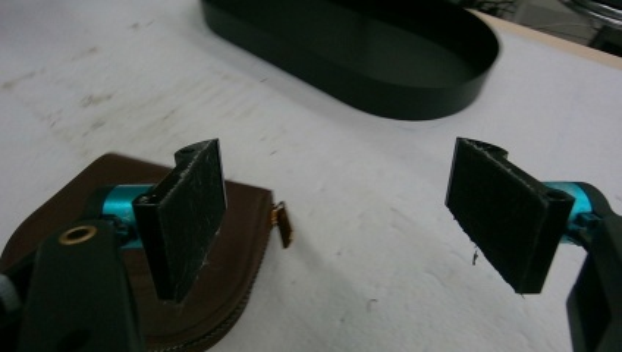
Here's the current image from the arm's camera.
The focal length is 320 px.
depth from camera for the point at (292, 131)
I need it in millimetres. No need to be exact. around 224 mm
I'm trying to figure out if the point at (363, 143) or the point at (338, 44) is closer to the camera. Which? the point at (363, 143)
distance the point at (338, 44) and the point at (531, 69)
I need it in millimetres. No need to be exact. around 175 mm
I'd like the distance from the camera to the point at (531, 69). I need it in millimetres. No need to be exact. around 283 mm
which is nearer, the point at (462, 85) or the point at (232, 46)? the point at (462, 85)
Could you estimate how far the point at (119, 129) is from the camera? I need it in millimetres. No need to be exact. around 221 mm
